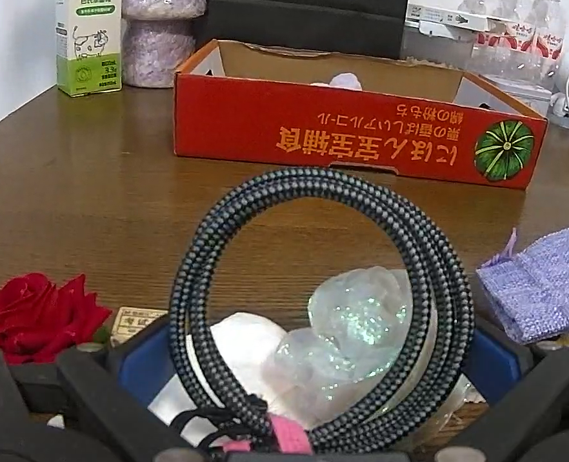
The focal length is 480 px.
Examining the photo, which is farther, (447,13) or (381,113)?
(447,13)

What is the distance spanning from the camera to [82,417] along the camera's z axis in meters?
0.079

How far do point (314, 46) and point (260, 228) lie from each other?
370 millimetres

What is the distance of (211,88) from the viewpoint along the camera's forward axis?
14.47 inches

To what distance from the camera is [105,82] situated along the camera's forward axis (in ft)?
1.860

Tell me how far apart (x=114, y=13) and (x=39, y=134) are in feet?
0.678

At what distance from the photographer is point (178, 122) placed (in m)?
0.383

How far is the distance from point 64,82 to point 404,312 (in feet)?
1.838

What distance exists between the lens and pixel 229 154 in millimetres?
398

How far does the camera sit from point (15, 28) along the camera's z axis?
25.58 inches

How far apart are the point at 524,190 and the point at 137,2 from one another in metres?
0.497

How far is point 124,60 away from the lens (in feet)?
1.968

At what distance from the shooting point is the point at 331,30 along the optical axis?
0.580 meters

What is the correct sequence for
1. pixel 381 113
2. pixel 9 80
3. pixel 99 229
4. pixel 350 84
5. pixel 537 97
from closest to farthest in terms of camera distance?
1. pixel 99 229
2. pixel 381 113
3. pixel 350 84
4. pixel 537 97
5. pixel 9 80

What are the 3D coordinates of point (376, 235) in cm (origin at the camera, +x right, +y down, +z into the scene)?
(6.1, 0.3, 31.5)

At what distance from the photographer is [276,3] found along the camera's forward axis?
0.562 meters

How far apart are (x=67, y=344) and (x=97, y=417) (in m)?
0.107

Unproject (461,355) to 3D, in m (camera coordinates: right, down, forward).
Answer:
(0.046, 0.033, 0.118)

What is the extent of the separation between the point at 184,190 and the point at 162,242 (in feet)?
0.246

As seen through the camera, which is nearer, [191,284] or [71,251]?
[191,284]

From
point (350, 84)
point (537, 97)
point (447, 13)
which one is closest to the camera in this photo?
point (350, 84)

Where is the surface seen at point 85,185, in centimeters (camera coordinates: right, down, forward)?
(-15.0, -3.2, 34.0)

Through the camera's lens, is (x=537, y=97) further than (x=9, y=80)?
No
